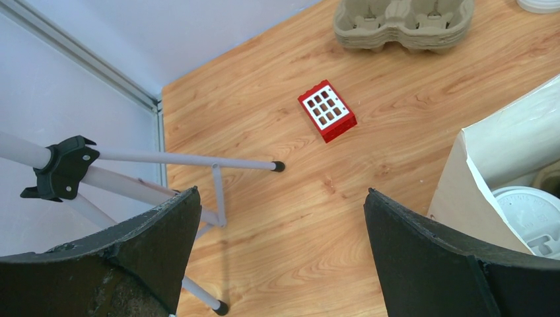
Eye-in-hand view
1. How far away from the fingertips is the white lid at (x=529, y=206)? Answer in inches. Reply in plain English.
About 10.2 inches straight-line.
